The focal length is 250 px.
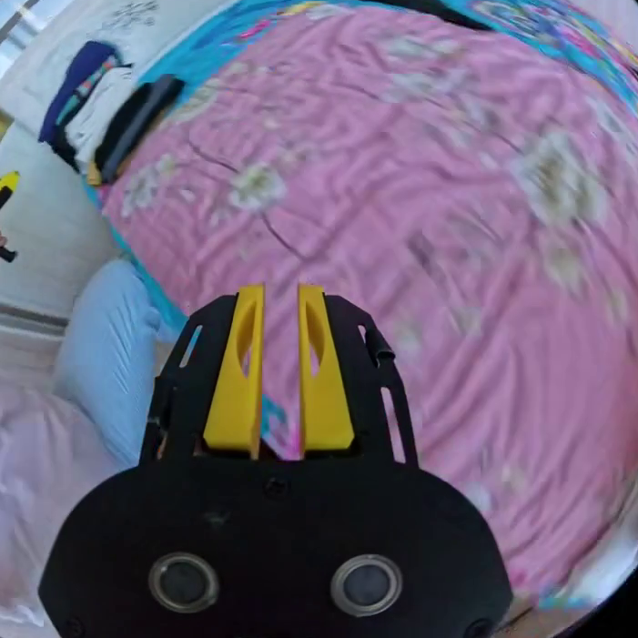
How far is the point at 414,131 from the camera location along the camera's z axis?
0.883 ft

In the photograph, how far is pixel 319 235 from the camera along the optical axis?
0.28 meters

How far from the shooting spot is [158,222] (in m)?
0.36

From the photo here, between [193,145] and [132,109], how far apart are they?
0.30 m

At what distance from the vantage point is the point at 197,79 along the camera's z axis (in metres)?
0.43

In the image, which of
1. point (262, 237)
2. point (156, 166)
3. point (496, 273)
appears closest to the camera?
point (496, 273)

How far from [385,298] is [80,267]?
4.920ft

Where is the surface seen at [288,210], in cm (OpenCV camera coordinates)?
(-3.5, -13.3, 29.4)

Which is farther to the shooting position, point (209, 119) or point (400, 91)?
point (209, 119)

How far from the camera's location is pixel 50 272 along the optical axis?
808mm

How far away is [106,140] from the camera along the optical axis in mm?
377

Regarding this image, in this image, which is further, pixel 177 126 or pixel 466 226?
pixel 177 126

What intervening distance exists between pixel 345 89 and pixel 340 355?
1.402 feet

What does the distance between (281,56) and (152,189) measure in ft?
1.30

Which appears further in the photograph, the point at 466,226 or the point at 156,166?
the point at 156,166

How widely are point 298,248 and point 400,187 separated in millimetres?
140

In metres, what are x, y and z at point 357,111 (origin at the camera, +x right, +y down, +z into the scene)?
(0.067, -0.292, 0.291)

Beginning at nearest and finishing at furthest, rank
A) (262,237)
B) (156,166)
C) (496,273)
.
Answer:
(496,273), (262,237), (156,166)

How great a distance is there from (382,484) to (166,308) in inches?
17.07

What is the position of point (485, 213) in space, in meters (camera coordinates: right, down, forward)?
(0.191, -0.109, 0.241)

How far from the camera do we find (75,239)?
0.83 m

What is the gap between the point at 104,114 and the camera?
0.35 metres

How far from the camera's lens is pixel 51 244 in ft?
2.42
